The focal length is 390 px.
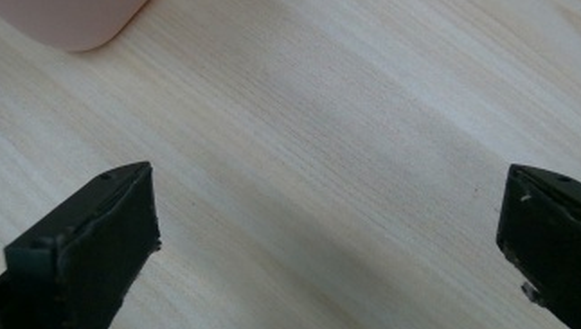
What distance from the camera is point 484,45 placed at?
0.511 feet

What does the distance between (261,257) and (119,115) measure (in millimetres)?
77

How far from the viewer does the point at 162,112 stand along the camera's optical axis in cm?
15.0

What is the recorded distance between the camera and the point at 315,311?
13.8 cm

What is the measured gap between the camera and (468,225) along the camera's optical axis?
0.471 feet

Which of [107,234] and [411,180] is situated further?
[411,180]

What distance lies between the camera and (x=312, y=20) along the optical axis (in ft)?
0.52

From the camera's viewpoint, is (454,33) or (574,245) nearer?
(574,245)

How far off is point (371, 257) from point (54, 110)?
0.13 metres

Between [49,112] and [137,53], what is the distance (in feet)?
0.13

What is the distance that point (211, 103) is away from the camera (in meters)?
0.15

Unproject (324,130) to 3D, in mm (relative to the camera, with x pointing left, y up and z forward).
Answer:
(-13, 13, 149)

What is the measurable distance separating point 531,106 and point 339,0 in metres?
0.09

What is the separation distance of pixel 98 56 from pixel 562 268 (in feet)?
0.54

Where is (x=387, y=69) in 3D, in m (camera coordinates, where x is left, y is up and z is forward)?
(-0.038, 0.038, 0.154)

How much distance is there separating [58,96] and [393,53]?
0.13 metres

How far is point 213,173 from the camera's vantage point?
146mm

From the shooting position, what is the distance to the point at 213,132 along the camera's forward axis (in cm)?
14.9

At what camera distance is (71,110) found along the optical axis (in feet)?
0.49

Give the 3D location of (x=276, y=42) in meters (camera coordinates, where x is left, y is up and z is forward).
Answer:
(0.006, 0.049, 0.155)
